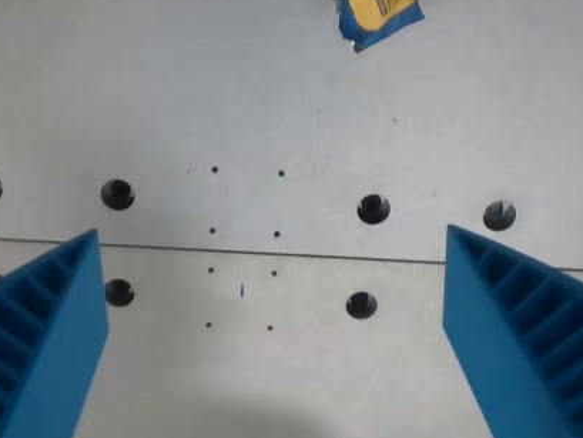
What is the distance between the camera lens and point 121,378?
1.703 feet

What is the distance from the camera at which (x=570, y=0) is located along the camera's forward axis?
17.10 inches

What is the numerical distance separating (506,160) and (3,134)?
0.268 m

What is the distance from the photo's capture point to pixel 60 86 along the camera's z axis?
0.446m

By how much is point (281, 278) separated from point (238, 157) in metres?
0.077

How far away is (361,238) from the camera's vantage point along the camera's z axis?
0.485 metres

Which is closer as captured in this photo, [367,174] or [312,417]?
[367,174]

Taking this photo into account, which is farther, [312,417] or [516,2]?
[312,417]

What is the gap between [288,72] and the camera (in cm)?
44.6

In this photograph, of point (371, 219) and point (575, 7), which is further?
point (371, 219)

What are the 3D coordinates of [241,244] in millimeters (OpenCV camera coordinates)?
(-28, 14, 485)

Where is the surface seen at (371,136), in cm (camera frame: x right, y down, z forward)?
(4.3, -4.4, 46.1)

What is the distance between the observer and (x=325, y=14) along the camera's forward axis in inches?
17.11

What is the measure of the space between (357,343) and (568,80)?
18.9 cm

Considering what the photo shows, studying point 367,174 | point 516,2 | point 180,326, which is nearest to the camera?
point 516,2

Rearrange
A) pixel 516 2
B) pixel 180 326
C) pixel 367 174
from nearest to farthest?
1. pixel 516 2
2. pixel 367 174
3. pixel 180 326

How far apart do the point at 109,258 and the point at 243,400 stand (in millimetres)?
122

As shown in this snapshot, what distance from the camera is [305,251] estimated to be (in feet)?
1.600

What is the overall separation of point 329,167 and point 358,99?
0.040 metres

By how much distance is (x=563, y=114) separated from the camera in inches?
18.04

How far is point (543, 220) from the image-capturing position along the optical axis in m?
0.483

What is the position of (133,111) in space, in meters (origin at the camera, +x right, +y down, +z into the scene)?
(-0.083, -0.056, 0.452)

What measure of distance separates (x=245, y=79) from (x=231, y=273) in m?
0.113
